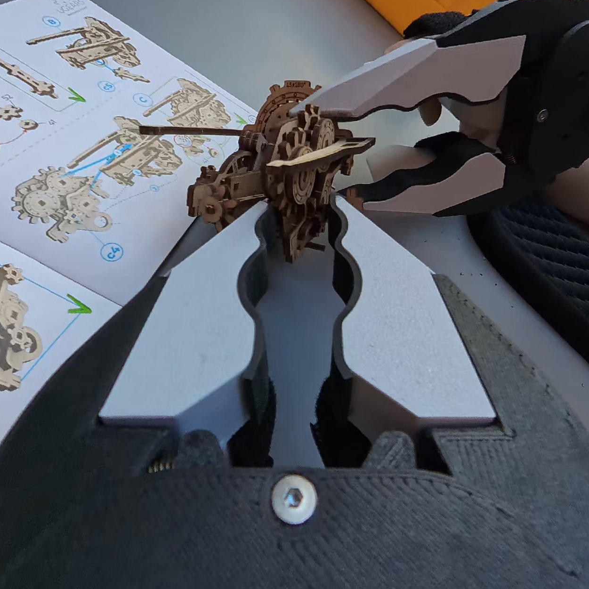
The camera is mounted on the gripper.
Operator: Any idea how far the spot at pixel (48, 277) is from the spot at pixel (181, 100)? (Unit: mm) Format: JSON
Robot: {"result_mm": 127}
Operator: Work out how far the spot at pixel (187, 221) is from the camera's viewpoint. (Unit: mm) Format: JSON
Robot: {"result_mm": 176}
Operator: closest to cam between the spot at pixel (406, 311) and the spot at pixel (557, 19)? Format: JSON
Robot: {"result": "spot at pixel (406, 311)"}
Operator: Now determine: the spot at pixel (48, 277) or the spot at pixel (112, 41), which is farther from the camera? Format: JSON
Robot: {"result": "spot at pixel (112, 41)"}
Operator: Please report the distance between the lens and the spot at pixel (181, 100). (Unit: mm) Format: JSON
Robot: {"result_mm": 206}
